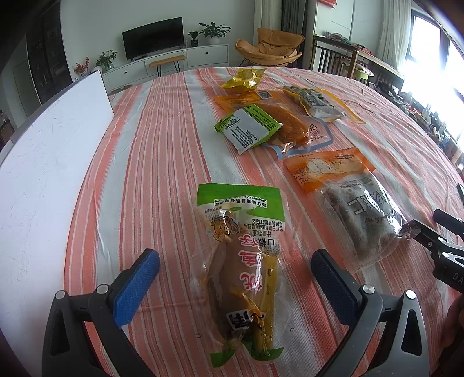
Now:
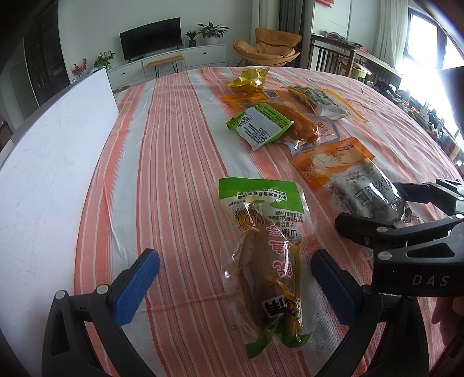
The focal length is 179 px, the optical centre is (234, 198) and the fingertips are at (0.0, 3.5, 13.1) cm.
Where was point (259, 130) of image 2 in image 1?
[246, 133]
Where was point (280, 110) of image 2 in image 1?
[271, 111]
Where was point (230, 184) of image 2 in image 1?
[209, 190]
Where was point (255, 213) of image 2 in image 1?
[231, 221]
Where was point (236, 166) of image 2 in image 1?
[220, 170]
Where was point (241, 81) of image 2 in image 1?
[234, 82]
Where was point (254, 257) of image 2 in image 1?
[224, 267]
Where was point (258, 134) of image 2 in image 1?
[244, 137]
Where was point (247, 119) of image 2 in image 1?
[235, 121]
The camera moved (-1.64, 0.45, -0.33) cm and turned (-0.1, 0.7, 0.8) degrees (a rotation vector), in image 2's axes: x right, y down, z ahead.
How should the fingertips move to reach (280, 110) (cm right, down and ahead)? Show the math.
Same point in image 1: (271, 111)
Lens distortion: too large to triangulate
Depth by eye ≈ 18.9 cm
Right of the camera ≈ 5.5 cm
Down from the camera ≈ -10.5 cm
Offset = (right, down, depth) - fingertips = (5.5, -10.5, 18.9) - (0.0, 3.5, 13.1) = (5.5, -14.0, 5.8) cm
Between the fingers? no
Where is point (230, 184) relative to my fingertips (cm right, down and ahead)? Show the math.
Same point in image 1: (209, 190)
Lens distortion: small
With the camera's turn undone = (209, 190) rotated by (0.1, -0.7, -0.8) degrees = (207, 190)
Parallax in x = 207 - 230 = -23 px
Pixels from centre = 207 - 234 = -27 px
Depth = (focal length · move right - pixels from centre · move ahead) / parallax = (179 · (-1.64) - (-27) · (-0.33)) / (-23) = (-293.56 - 8.91) / (-23) = -302.47 / (-23) = 13.2 cm
Right of the camera = (x - centre x) · depth / focal length = (230 - 234) · 13.2 / 179 = -0.3 cm
Down from the camera = (y - centre y) · depth / focal length = (184 - 198) · 13.2 / 179 = -1.0 cm
Offset = (right, down, depth) - fingertips = (-0.3, -1.0, 13.2) - (0.0, 3.5, 13.1) = (-0.3, -4.5, 0.1) cm
Between the fingers? no
